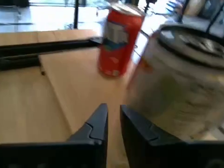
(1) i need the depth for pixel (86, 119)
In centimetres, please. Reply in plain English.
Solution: 21.8 cm from the camera.
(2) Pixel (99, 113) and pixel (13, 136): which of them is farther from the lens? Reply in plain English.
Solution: It's pixel (13, 136).
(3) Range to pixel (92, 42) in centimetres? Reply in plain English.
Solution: 44.3 cm.
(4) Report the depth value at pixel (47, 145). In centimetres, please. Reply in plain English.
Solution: Depth: 3.3 cm.
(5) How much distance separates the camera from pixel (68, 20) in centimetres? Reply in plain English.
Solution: I'd estimate 267.8 cm.
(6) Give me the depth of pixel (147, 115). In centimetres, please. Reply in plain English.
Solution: Its depth is about 15.5 cm.
